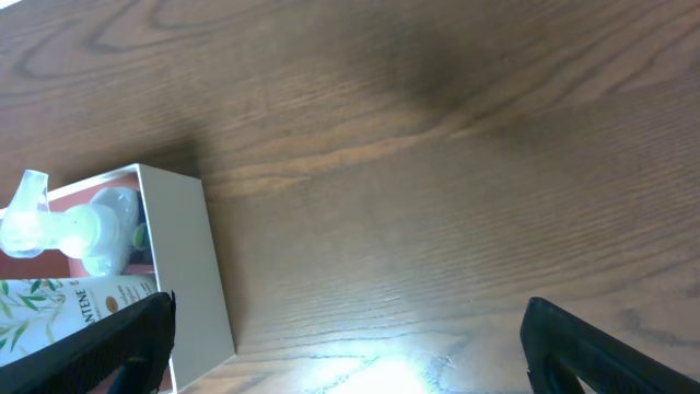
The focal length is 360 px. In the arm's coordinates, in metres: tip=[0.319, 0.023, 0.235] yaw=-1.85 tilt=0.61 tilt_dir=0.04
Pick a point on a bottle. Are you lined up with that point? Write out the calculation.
Bottle: at (66, 223)
Spot straight below the gripper: (403, 271)
Offset right in the picture ~ -0.224 m
Offset up in the picture ~ 0.037 m
Picture right, in the arm's axes = (cos(yaw), sin(yaw)) = (cos(-1.85), sin(-1.85)) = (-0.276, -0.961)
Picture up, in the arm's axes = (-sin(yaw), cos(yaw)) = (0.961, -0.276)
Move = offset right * picture right + offset up * picture up = -0.224 * (-0.276, -0.961) + 0.037 * (0.961, -0.276) = (0.097, 0.205) m
Target = tip + move = (0.319, 0.023) + (0.097, 0.205) = (0.416, 0.228) m
Length of the move = sqrt(0.097**2 + 0.205**2) = 0.227 m
Lined up (within 0.02 m)? 0.227 >= 0.02, so no
